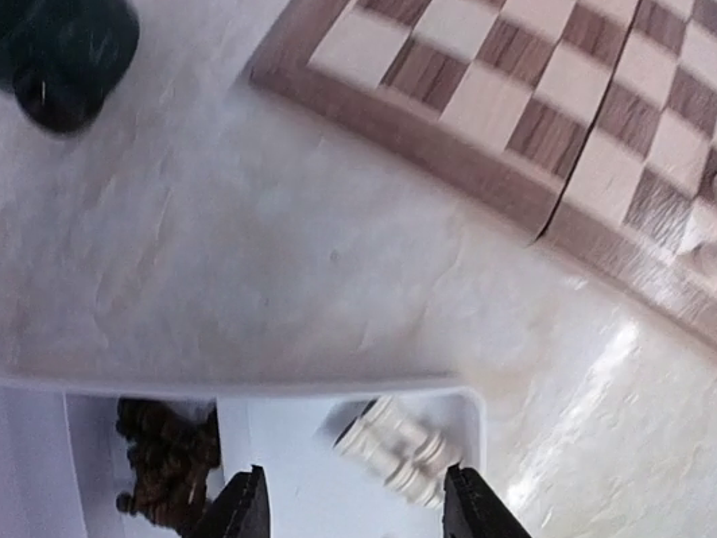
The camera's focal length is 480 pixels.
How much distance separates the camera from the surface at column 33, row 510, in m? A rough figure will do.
about 0.21 meters
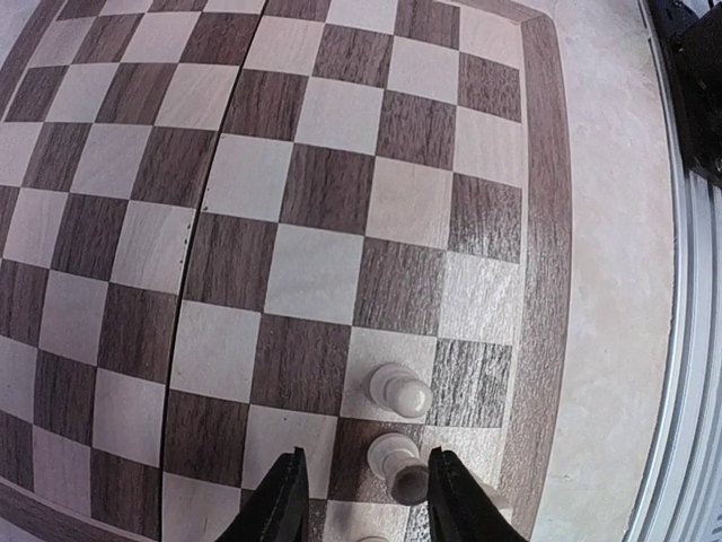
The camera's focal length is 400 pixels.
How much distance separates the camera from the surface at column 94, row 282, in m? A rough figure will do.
about 0.12 meters
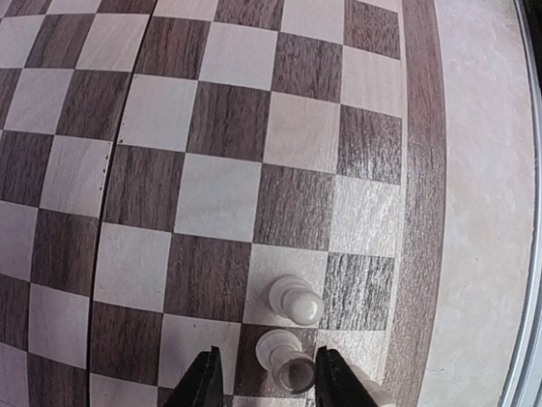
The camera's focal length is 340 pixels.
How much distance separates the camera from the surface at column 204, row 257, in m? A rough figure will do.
about 0.12 meters
